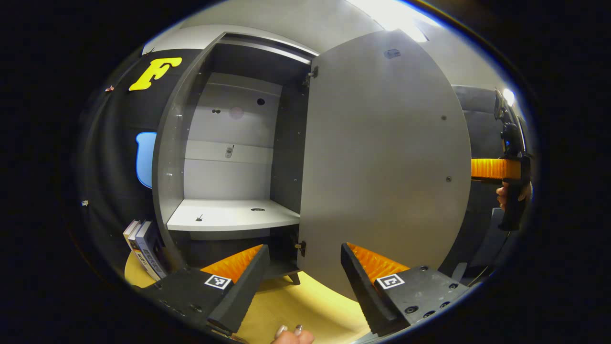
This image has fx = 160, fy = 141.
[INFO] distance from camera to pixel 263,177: 64.4 cm
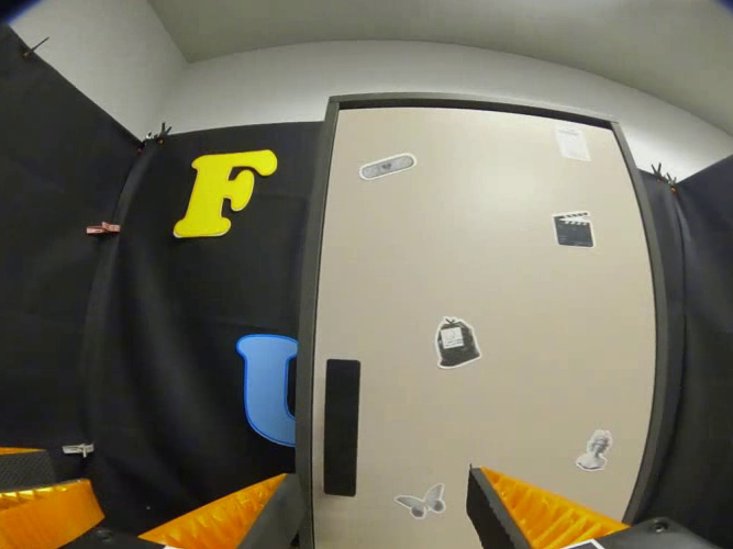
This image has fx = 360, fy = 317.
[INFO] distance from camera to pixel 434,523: 26.1 cm
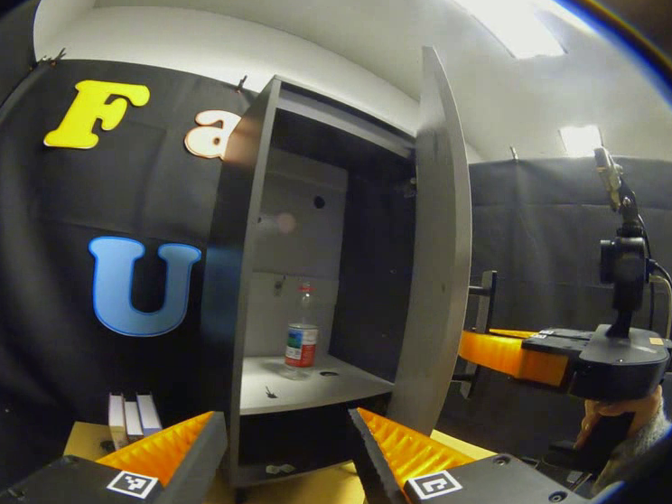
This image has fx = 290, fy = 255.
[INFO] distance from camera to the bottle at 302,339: 57.0 cm
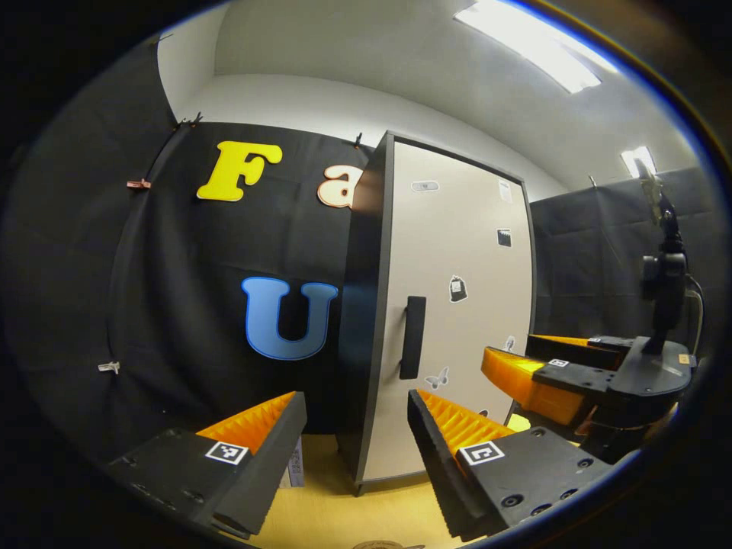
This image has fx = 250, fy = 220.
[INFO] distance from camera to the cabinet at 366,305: 42.4 cm
